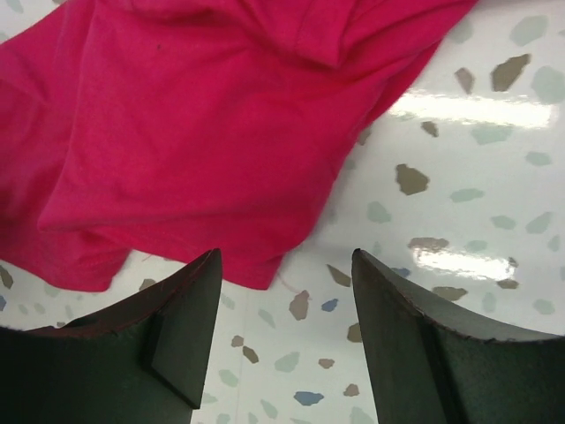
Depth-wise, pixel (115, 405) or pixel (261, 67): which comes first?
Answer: Pixel (115, 405).
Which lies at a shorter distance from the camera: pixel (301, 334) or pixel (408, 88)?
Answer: Pixel (408, 88).
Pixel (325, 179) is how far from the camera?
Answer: Roughly 18.3 cm.
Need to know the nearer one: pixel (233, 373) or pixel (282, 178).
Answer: Pixel (282, 178).
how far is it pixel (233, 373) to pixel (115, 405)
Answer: Roughly 19.1 cm.
